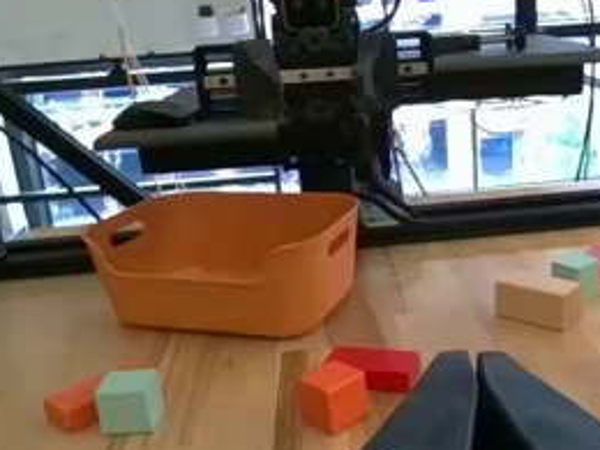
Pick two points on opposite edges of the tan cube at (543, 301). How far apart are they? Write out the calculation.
Actual span ≈ 6.4 cm
Opposite edges: (497, 291), (581, 309)
Span in pixels = √((581 - 497)² + (309 - 291)²) = 86 px
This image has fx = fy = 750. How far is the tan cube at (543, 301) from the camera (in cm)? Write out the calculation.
Distance = focal length · actual span / span in pixels = 750 · 6.4 / 86 = 55.8 cm
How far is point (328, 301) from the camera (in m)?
0.59
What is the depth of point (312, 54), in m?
0.58
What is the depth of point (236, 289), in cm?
55.5
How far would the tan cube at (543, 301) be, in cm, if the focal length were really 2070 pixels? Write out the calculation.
Distance = focal length · actual span / span in pixels = 2070 · 6.4 / 86 = 154.0 cm
